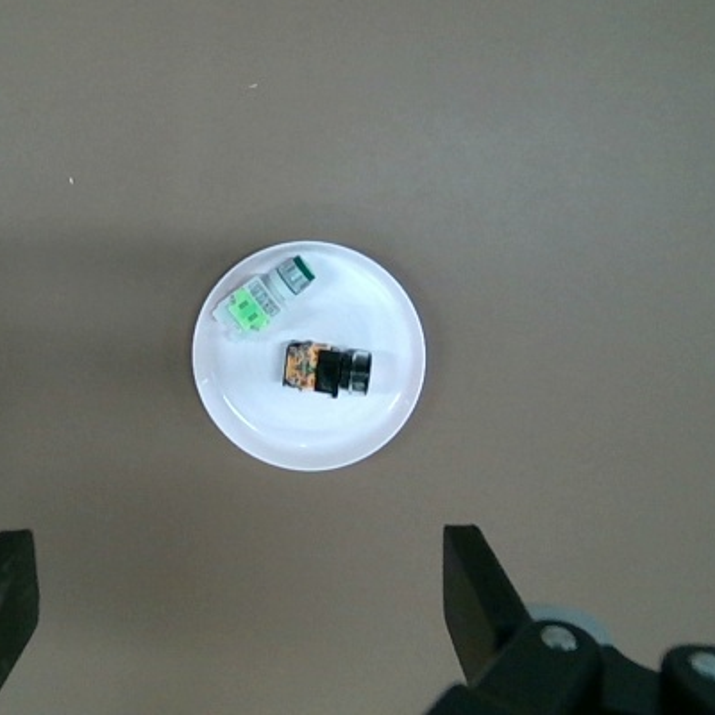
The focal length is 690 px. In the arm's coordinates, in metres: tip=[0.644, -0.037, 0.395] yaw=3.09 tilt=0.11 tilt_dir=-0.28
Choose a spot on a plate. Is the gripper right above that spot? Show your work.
Plate: pixel (354, 308)
Spot straight below the gripper: (319, 317)
Gap right in the image ≈ 0.029 m
Gap up in the image ≈ 0.007 m
Image right, in the arm's axes = (cos(yaw), sin(yaw)) = (cos(3.09), sin(3.09)) = (-0.999, 0.052)
Image up, in the arm's axes = (-sin(yaw), cos(yaw)) = (-0.052, -0.999)
Move = gap right * image right + gap up * image up = 0.029 * (-0.999, 0.052) + 0.007 * (-0.052, -0.999) = (-0.029, -0.005) m
Goal = tip + move = (0.644, -0.037) + (-0.029, -0.005) = (0.615, -0.042) m
Distance to move = sqrt((-0.029)^2 + (-0.005)^2) = 0.029 m
Lined up (within 0.02 m)? 0.029 >= 0.02, so no
